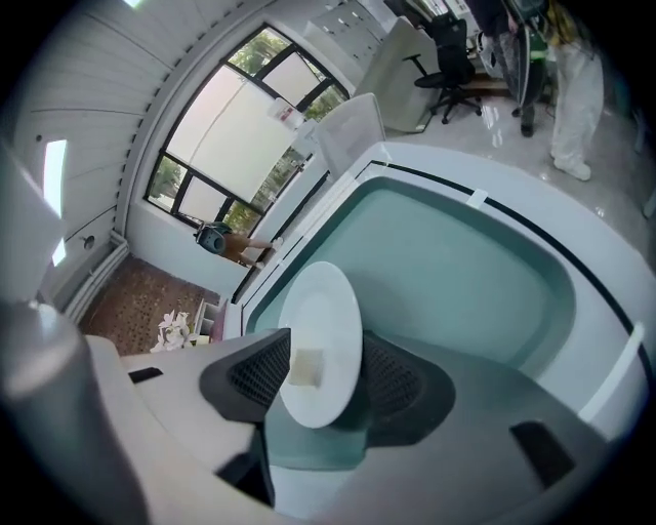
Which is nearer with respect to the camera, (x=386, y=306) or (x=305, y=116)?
(x=386, y=306)

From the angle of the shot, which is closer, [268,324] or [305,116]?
[268,324]

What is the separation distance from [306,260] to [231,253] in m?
2.343

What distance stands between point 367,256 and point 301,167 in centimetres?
260.8

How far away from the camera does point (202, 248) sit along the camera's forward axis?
7.964ft

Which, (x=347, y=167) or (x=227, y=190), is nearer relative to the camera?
(x=347, y=167)

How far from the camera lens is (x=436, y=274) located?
0.107 metres

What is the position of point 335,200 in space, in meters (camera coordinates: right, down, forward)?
(0.018, -0.105, 0.270)

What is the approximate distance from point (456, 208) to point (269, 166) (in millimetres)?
2899

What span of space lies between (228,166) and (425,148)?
2949 millimetres

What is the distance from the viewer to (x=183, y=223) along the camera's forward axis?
2255mm

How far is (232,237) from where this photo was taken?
2047 millimetres

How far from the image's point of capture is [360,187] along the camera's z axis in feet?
0.687

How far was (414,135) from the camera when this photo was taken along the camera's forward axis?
4.451 ft

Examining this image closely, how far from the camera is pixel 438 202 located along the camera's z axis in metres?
0.121

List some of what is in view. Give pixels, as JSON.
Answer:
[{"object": "food", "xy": [305, 368]}, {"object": "plate", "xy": [323, 339]}]

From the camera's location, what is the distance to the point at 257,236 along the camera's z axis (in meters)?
2.669

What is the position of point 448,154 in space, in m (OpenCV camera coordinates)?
(0.147, -0.125, 0.136)
